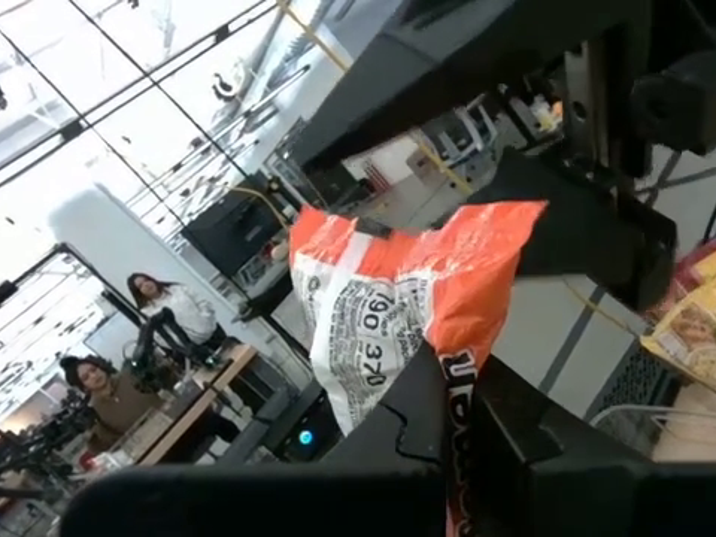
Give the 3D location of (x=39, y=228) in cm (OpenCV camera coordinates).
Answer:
(-232.8, -29.0, 373.4)

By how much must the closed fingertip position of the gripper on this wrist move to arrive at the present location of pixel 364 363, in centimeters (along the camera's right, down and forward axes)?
(-1.8, 0.3, 1.1)

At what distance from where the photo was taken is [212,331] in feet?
10.404

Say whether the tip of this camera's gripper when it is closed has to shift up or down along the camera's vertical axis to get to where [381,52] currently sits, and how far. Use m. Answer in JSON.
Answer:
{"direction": "up", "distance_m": 0.070}

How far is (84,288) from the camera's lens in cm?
374.3

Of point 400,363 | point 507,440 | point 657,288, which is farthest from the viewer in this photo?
point 657,288

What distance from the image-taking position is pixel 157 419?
2.739 metres

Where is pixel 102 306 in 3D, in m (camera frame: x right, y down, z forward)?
(-1.899, 0.285, 3.761)

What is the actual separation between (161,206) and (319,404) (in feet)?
7.773

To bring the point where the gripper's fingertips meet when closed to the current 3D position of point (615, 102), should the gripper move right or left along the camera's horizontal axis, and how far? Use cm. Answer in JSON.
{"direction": "right", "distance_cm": 5.4}

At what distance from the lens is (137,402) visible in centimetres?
296.1

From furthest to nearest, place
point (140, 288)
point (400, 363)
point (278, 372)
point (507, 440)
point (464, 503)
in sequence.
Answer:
point (140, 288) → point (278, 372) → point (400, 363) → point (464, 503) → point (507, 440)

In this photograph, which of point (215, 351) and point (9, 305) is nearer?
point (215, 351)

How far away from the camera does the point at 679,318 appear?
423 mm

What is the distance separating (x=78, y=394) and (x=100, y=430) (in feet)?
1.157

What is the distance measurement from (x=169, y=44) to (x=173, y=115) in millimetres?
577

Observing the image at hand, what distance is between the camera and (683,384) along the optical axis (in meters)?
0.493

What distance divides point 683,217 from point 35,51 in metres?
4.222

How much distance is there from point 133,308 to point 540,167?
3807 millimetres

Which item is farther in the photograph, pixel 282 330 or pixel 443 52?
pixel 282 330

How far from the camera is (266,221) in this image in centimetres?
301.2

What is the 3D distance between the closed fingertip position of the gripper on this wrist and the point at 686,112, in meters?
0.091

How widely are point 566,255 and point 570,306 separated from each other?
230.1 cm

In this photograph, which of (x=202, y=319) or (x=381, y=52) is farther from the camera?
(x=202, y=319)

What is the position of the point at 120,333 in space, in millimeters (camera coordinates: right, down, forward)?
(-1709, 470, 3629)

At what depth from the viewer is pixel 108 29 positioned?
12.690 feet

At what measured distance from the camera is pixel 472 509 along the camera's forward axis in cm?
8.4
